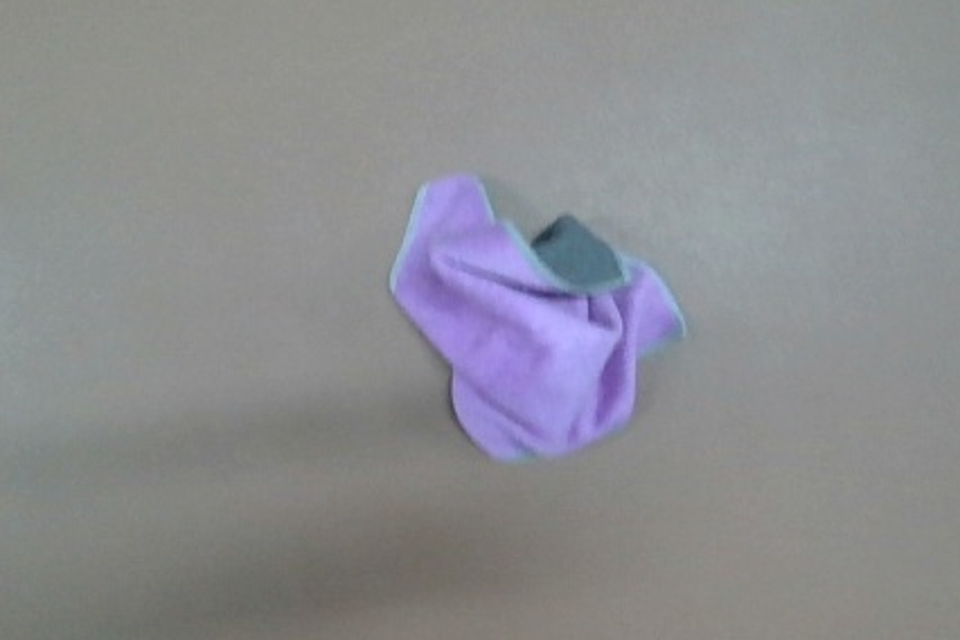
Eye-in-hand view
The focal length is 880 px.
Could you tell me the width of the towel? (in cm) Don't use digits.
sixteen centimetres
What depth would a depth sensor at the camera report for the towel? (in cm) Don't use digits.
forty-seven centimetres
